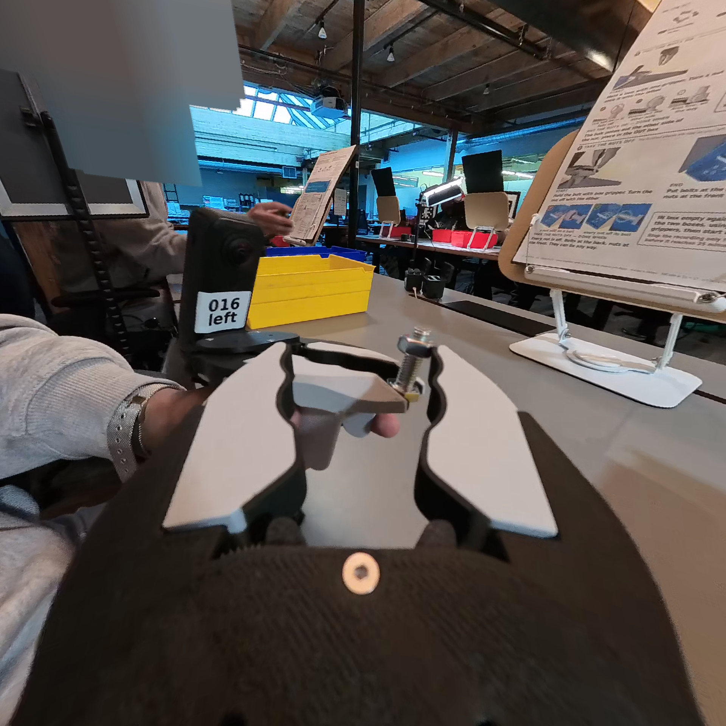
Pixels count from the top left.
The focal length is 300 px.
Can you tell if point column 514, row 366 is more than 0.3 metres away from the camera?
Yes.
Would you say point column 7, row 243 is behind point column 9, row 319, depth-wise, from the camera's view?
Yes.
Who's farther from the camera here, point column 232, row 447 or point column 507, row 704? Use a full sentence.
Of point column 232, row 447 and point column 507, row 704, the more distant from the viewpoint is point column 232, row 447.
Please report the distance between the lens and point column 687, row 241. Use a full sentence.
The estimated depth of point column 687, row 241 from the camera is 0.339 metres.
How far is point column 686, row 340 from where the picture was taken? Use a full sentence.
Point column 686, row 340 sits 2.690 metres from the camera.
